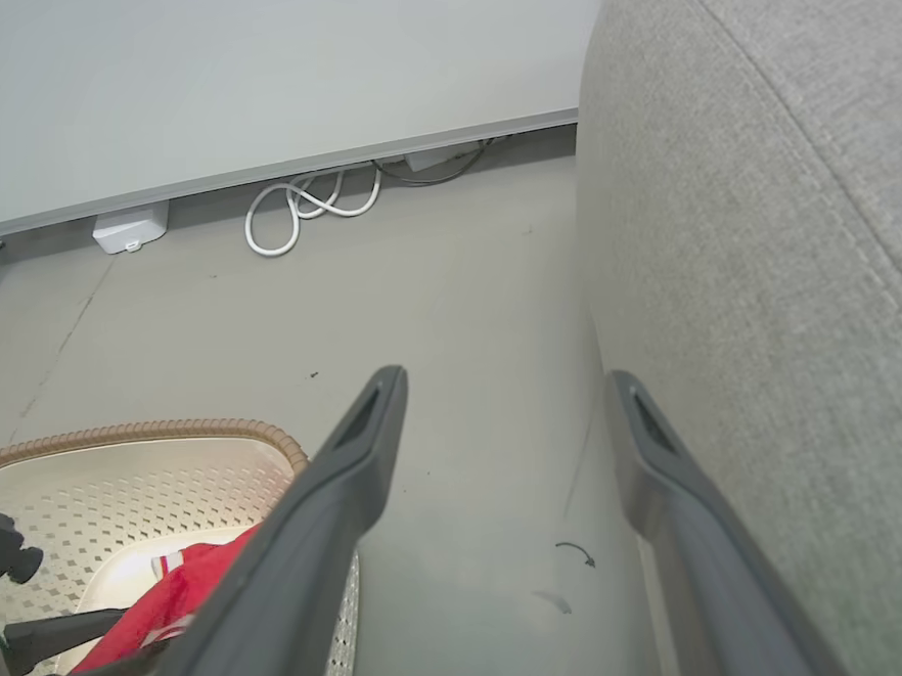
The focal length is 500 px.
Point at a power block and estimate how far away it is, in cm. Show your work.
Location: (130, 228)
Edges: (93, 237), (166, 222)
Size in the image = sqrt((166 - 93)**2 + (237 - 222)**2) = 75 px
Real size ~ 10.0 cm
Depth = focal length * real size / size in the image = 500 * 10.0 / 75 = 66.7 cm
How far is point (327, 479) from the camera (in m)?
0.08
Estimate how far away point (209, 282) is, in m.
0.64
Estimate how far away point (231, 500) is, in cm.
38.8
